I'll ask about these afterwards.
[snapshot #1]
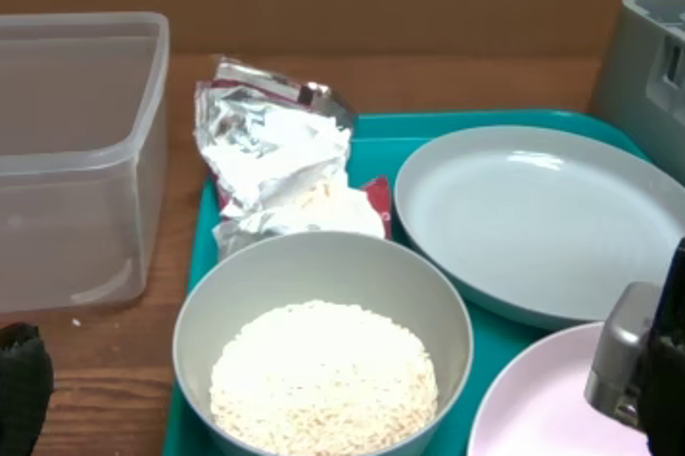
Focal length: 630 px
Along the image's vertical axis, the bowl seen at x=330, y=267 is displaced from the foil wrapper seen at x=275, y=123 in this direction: down.
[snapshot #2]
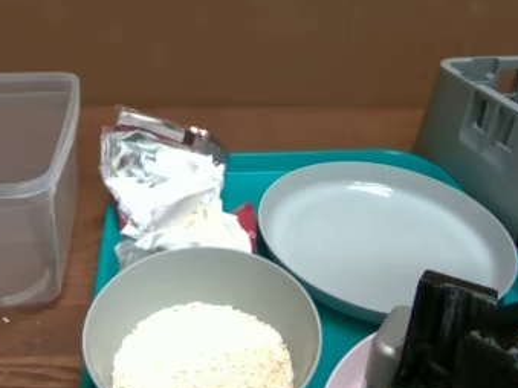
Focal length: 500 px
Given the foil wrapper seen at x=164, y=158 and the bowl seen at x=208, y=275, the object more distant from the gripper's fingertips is the foil wrapper.
